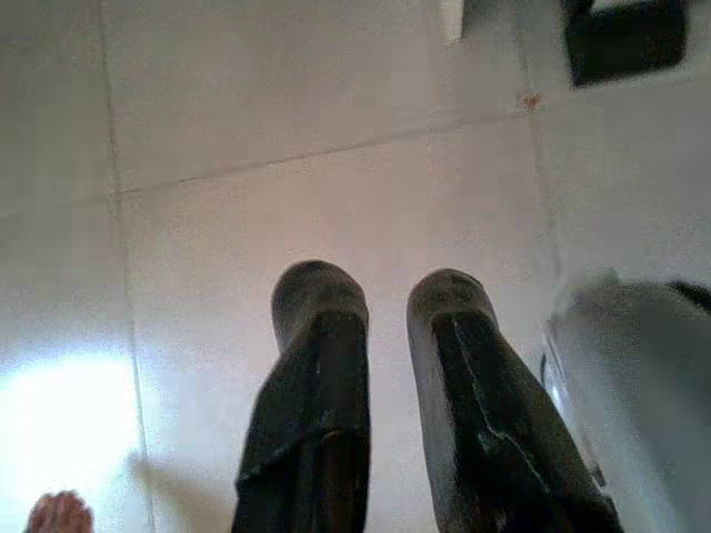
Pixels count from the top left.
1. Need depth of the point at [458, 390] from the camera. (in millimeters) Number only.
62
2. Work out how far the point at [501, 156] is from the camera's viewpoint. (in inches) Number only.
21.1
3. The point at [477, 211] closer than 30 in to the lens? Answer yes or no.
yes
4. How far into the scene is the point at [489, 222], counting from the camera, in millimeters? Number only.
532
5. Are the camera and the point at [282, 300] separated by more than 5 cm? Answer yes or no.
yes
